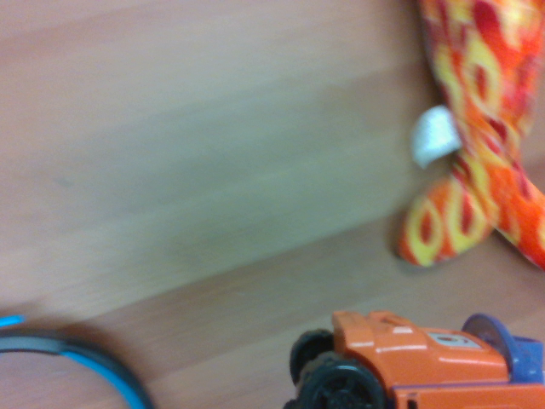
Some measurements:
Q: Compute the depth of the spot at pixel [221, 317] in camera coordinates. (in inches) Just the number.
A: 11.6
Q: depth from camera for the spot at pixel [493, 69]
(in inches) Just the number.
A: 11.2
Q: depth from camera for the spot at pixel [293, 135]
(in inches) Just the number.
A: 12.0
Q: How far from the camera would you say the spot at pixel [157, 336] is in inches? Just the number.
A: 11.1
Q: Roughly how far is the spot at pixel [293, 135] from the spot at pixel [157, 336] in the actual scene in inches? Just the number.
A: 5.4
